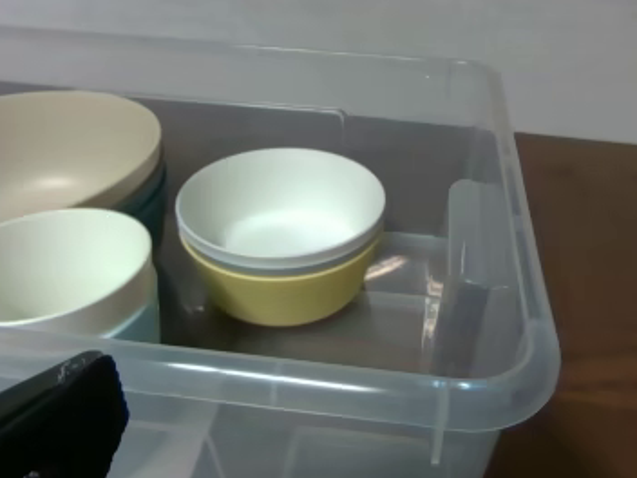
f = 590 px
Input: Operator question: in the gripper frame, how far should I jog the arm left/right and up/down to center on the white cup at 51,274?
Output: The alignment correction needed for the white cup at 51,274 in the gripper's frame is 13.8 cm to the left and 5.5 cm down.
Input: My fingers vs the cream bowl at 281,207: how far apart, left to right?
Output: My estimate is 7.5 cm to the left.
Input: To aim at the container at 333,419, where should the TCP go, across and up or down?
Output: Just 1.6 cm to the left and 4.5 cm down.
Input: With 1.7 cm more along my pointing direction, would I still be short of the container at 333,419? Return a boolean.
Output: true
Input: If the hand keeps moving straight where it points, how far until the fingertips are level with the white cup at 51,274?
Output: That'd be 12.6 cm.
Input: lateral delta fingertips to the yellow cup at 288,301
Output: Just about 5.9 cm to the left.
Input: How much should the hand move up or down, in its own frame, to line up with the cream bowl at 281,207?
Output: For the arm to point straight at the cream bowl at 281,207, its up/down shift in the gripper frame is 9.4 cm down.
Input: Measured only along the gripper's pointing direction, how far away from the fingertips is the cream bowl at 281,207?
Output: Looks like 26.9 cm.
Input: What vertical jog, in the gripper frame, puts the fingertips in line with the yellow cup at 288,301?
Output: For the arm to point straight at the yellow cup at 288,301, its up/down shift in the gripper's own frame is 11.4 cm down.
